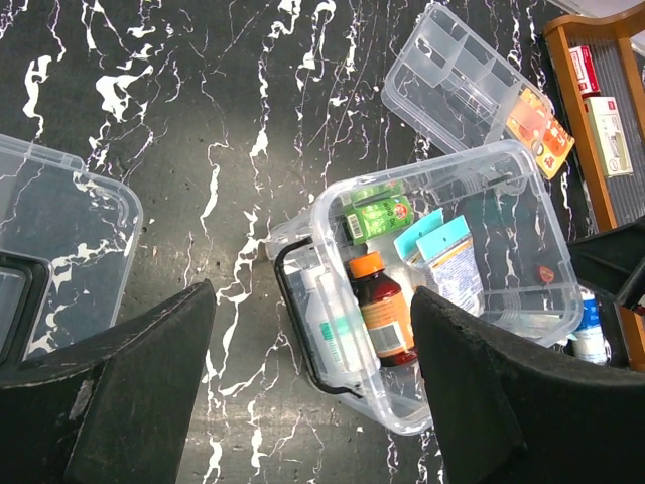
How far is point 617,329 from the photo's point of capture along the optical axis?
53.1cm

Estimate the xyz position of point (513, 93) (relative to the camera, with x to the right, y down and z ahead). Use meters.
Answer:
(0.247, -0.188, 0.486)

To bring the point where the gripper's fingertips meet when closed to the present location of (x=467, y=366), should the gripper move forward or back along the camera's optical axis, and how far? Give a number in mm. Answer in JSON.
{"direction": "back", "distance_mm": 57}

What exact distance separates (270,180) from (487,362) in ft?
0.986

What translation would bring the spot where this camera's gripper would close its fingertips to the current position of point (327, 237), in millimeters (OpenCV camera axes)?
(9, -23, 93)

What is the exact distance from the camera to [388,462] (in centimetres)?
36.6

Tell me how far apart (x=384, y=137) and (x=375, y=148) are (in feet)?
0.063

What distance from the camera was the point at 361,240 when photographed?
37.0cm

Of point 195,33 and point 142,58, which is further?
point 195,33

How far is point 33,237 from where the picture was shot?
27.9 cm

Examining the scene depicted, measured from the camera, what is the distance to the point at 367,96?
0.421m

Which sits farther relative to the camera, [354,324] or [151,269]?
[151,269]

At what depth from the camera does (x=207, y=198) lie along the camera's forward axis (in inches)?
13.19

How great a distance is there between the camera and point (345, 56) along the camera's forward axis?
1.371ft

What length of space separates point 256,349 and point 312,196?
0.149 m

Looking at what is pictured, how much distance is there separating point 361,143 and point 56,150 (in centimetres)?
26.9

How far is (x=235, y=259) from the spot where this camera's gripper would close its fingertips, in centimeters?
19.9

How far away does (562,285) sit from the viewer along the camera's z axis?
32.4 cm

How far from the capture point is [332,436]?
34.7 centimetres

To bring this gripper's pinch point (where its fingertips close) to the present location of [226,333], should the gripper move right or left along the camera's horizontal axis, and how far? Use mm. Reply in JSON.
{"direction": "left", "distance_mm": 71}

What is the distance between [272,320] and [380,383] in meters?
0.128

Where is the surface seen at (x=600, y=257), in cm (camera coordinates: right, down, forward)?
(23.4, 1.0, 32.0)

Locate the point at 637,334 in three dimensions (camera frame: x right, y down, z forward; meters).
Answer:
(0.421, 0.117, 0.509)

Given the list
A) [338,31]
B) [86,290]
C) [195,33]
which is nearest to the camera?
[86,290]

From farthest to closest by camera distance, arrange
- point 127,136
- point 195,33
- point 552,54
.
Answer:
point 552,54
point 195,33
point 127,136

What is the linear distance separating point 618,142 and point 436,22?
0.307m

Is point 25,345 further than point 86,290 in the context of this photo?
No
